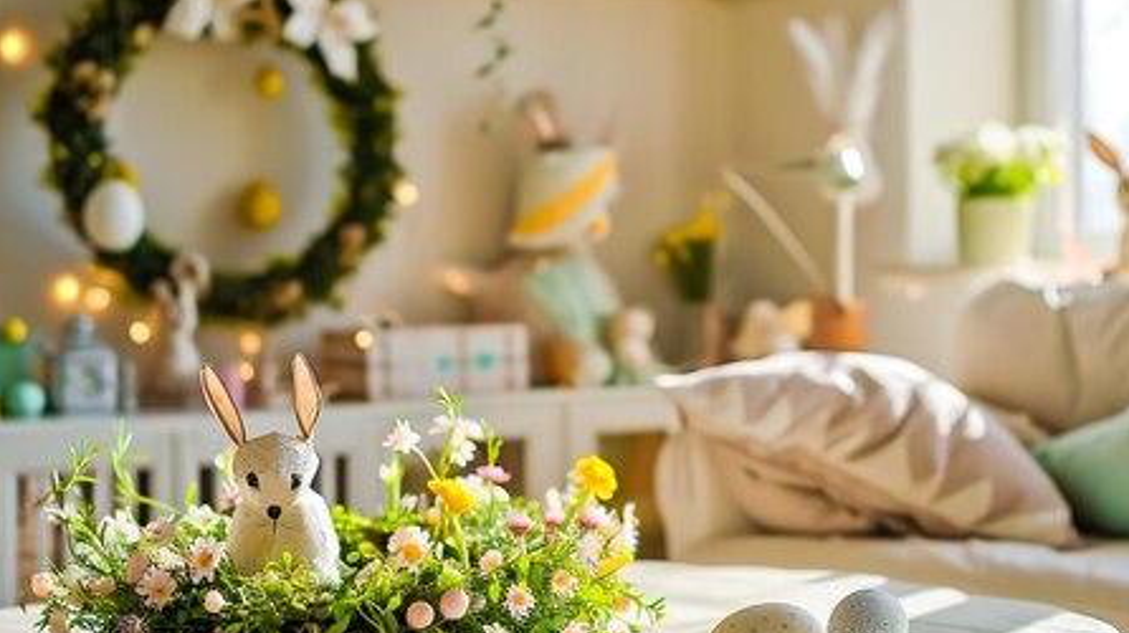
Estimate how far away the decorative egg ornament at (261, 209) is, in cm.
331.1
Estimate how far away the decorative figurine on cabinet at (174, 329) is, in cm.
310.4
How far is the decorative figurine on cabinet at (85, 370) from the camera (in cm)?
295.7
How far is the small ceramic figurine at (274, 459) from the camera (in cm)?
151.4
